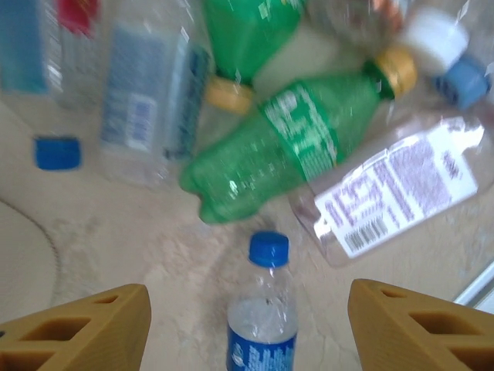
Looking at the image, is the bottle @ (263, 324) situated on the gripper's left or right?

Right

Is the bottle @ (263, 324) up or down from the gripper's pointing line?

Down

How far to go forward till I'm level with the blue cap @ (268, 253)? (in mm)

Around 106 mm

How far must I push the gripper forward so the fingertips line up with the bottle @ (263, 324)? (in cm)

Around 8.2 cm

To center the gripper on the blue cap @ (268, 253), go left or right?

Right

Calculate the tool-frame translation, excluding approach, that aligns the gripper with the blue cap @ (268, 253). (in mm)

16 mm right; 70 mm down

